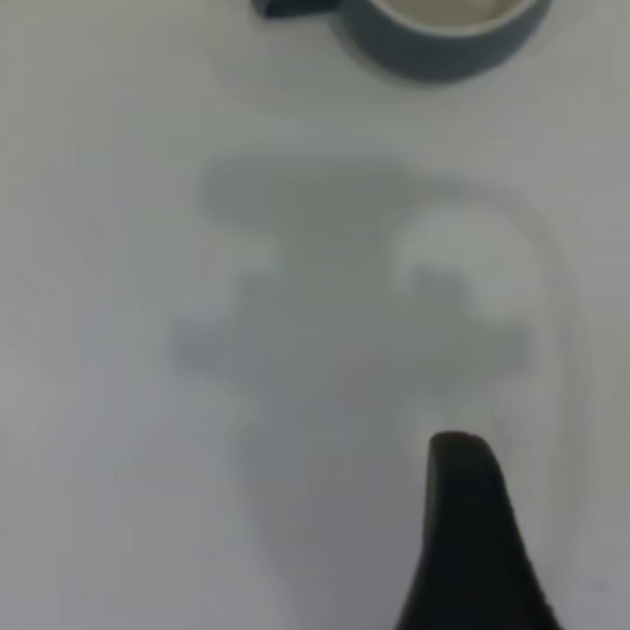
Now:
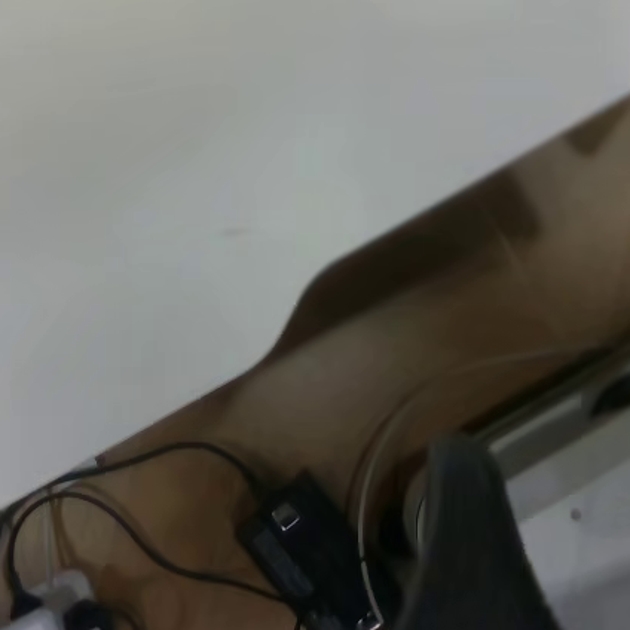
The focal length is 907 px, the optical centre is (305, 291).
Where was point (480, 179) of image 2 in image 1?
out of view
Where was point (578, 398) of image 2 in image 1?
out of view
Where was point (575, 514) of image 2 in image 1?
out of view
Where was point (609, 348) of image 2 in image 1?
out of view
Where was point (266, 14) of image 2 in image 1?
out of view
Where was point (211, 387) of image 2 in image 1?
out of view
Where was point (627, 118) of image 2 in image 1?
out of view
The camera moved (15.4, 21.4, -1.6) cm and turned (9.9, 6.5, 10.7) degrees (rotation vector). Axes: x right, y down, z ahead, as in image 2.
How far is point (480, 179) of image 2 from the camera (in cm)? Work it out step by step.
Match in image 1: out of view, so can't triangulate
Depth by eye ≈ 44.4 cm
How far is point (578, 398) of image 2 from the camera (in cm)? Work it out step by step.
Match in image 1: out of view, so can't triangulate
Depth by eye ≈ 108.2 cm
